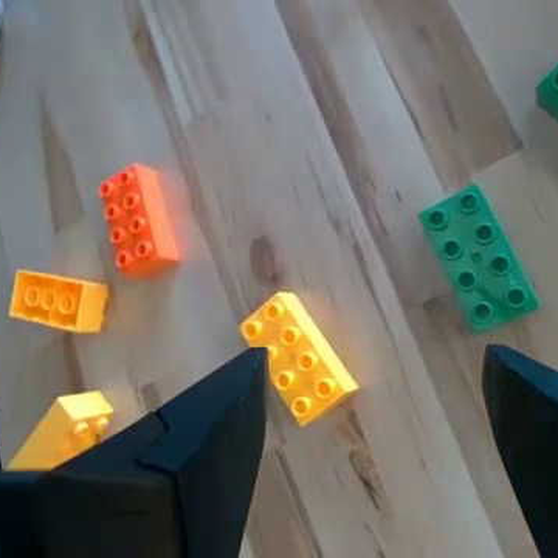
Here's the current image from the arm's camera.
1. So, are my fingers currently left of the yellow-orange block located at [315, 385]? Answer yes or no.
No.
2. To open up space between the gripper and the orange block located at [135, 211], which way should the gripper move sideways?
Right.
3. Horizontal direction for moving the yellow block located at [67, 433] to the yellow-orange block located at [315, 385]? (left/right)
Right.
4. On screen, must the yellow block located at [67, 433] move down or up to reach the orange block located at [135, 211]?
Up.
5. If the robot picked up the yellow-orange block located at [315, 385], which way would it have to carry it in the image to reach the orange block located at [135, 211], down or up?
Up.
